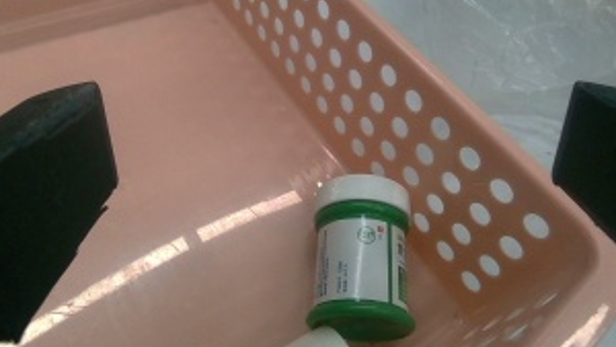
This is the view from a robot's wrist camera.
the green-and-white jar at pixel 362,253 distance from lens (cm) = 16.1
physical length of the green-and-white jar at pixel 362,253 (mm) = 62
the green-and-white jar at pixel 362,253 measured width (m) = 0.033
